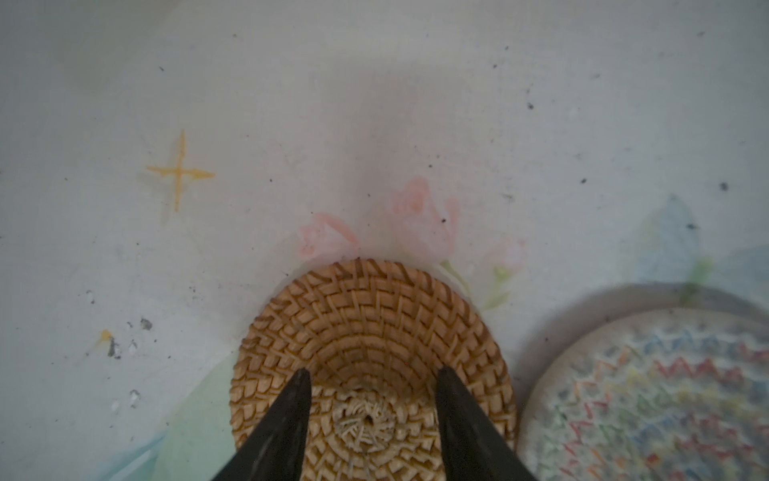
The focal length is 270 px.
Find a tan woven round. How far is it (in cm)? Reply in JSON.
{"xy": [367, 323], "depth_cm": 10.0}
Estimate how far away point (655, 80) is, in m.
0.09
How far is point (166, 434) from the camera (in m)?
0.12
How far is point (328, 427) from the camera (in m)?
0.10
